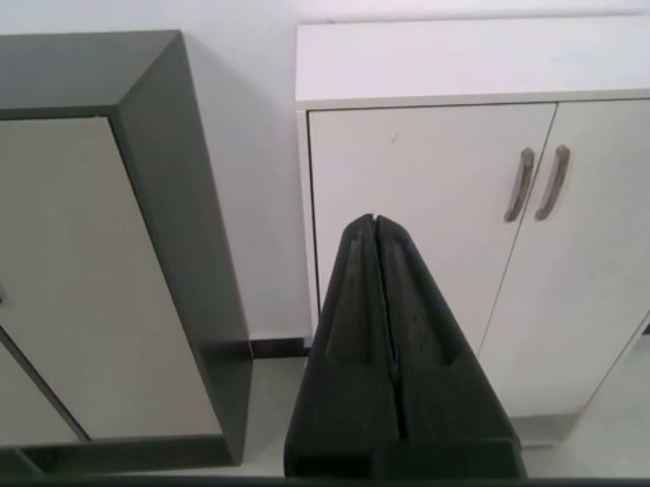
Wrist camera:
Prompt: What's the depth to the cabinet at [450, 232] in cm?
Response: 56.1 centimetres

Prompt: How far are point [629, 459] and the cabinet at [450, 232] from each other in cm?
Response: 79.6 centimetres

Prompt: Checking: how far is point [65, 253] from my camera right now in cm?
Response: 56.2 centimetres

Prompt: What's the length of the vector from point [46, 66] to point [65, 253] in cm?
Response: 22.7 centimetres

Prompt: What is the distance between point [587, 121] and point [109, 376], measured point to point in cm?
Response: 77.1 centimetres

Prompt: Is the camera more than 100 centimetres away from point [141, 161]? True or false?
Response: false

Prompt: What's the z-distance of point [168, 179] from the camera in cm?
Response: 59.4 centimetres

